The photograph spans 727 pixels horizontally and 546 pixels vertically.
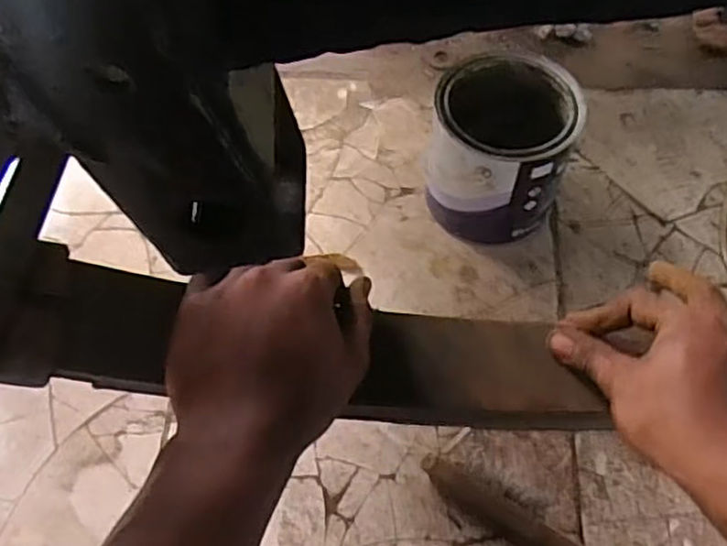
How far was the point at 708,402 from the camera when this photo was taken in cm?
34.5

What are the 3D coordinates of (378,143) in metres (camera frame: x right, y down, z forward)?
(0.019, -0.162, 0.858)

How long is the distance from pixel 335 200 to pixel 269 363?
19.58 inches

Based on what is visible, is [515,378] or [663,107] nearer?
[515,378]

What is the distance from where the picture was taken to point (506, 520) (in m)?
0.620

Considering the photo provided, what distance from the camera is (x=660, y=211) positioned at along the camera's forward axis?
79.2 centimetres

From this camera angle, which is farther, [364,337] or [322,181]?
[322,181]

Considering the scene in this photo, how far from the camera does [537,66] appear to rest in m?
0.715

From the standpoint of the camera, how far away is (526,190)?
27.08 inches

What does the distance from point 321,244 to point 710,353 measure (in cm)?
48.5

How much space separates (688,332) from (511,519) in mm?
312

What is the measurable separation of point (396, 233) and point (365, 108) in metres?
0.200

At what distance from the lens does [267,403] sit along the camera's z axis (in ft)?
1.052

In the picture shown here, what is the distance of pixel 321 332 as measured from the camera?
1.138 ft

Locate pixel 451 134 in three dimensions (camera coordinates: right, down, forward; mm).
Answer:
(87, -136, 674)

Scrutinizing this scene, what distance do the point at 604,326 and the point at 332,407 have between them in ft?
0.600

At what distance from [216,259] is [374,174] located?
0.598m

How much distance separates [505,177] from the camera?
0.674 metres

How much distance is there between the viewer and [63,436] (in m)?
0.679

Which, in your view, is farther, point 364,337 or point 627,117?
point 627,117

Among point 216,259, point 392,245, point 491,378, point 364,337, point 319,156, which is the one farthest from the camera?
point 319,156

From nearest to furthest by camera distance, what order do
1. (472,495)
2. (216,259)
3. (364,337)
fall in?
(216,259) → (364,337) → (472,495)

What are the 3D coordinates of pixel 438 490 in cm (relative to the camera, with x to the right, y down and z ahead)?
(7.0, 20.5, 64.7)
